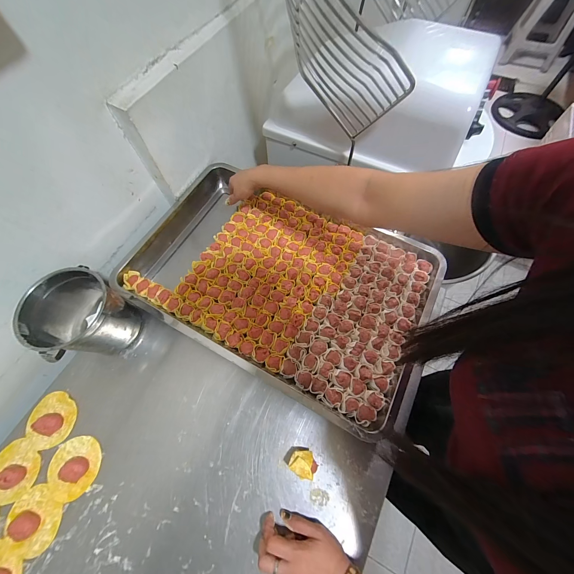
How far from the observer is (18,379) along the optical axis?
457 millimetres

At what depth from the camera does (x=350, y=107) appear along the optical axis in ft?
1.569

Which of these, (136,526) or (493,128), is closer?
(136,526)

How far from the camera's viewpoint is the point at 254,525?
1.255 feet

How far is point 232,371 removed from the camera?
1.551 feet

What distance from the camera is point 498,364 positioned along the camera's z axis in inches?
7.90

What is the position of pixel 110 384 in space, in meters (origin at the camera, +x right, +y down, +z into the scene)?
(-0.335, 0.185, 0.476)

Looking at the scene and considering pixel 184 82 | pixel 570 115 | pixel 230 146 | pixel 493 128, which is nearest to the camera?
pixel 184 82

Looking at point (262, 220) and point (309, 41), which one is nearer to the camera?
point (309, 41)

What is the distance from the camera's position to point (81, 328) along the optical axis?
513mm

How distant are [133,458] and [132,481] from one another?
0.105 feet

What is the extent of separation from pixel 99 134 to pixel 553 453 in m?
0.651

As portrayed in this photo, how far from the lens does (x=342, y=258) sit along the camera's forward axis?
53.4 cm

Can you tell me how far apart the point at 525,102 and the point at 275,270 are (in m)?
2.260

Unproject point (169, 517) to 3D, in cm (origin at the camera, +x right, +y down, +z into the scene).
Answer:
(-18.1, 35.5, 38.6)

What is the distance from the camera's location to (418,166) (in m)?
0.548

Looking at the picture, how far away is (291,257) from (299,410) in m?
0.297

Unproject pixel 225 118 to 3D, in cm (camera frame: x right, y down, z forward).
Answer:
(-15.0, -41.4, 61.6)

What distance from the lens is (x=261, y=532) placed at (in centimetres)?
37.5

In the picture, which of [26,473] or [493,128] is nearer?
[26,473]

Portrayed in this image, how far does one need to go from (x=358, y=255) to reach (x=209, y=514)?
0.520 meters

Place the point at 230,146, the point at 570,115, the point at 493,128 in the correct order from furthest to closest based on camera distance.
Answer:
the point at 493,128
the point at 570,115
the point at 230,146

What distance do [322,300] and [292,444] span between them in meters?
0.257
